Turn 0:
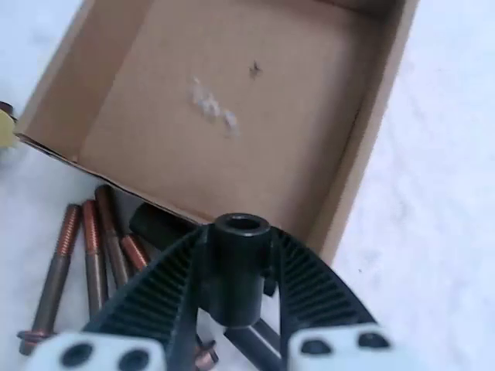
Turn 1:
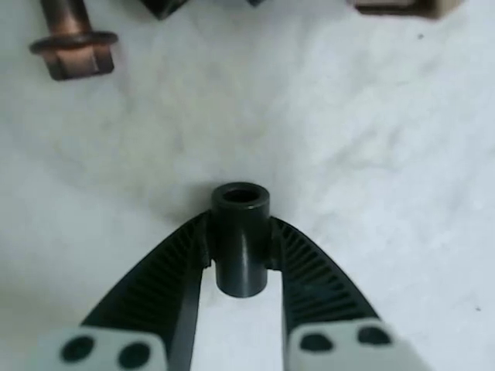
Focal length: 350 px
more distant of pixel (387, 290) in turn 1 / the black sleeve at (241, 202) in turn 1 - pixel (387, 290) in turn 1
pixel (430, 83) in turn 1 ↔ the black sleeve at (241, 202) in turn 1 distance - 7.4 centimeters
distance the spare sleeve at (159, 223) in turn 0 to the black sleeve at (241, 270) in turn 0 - 8.4 centimeters
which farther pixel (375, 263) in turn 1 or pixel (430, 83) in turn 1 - pixel (375, 263) in turn 1
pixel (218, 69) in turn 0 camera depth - 21.4 centimeters
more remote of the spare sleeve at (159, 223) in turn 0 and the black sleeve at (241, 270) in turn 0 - the spare sleeve
